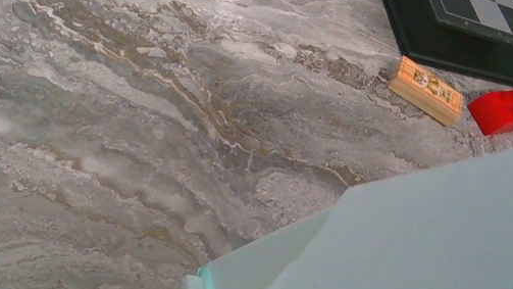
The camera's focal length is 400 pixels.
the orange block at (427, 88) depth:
30.8 cm
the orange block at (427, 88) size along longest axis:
6.1 cm
